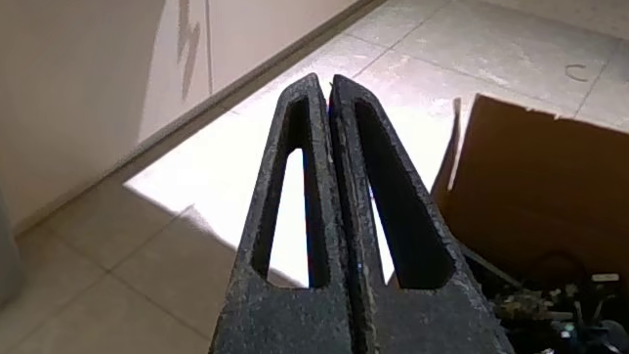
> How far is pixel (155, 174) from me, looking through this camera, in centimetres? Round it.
It's 149 centimetres away.
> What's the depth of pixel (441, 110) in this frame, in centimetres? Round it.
The depth is 178 centimetres.
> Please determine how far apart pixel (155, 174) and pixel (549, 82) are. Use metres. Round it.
roughly 1.19 metres
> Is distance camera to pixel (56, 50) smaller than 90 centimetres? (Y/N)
N
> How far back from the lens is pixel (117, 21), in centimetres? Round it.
The camera is 123 centimetres from pixel (117, 21).
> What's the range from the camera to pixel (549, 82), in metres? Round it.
Estimated at 1.92 metres.
